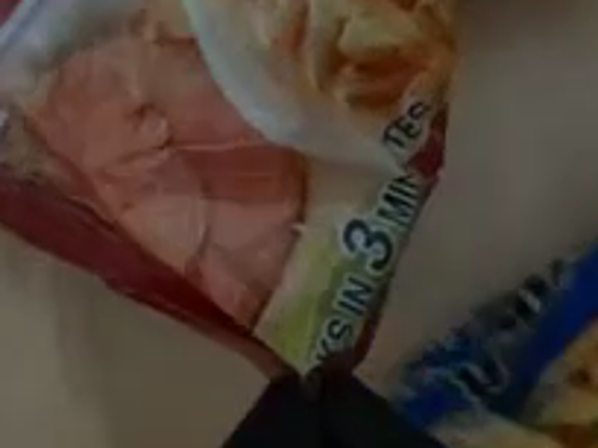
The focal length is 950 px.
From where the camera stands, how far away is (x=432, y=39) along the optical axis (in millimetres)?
98

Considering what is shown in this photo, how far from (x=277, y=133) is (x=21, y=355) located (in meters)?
0.077

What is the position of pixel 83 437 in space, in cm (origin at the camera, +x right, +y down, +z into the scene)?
(-3.5, 3.4, 15.0)

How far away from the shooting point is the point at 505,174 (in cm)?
14.8

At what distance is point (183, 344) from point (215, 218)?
59 mm

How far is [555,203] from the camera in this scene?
14.7 centimetres

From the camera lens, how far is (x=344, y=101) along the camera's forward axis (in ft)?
0.319

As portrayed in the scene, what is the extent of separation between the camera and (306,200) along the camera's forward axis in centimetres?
9.8

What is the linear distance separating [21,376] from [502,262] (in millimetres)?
78

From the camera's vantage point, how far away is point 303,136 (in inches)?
3.82

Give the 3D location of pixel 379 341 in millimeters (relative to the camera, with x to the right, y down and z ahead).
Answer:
(12, 18, 147)

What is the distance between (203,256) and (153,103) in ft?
0.052

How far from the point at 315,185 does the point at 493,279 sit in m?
0.057

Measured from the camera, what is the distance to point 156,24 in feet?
0.310

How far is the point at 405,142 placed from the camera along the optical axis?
99 millimetres

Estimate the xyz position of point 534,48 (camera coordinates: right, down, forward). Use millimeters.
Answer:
(36, -27, 149)

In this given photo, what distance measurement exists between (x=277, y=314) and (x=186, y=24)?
30 millimetres

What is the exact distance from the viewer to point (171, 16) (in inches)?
3.72
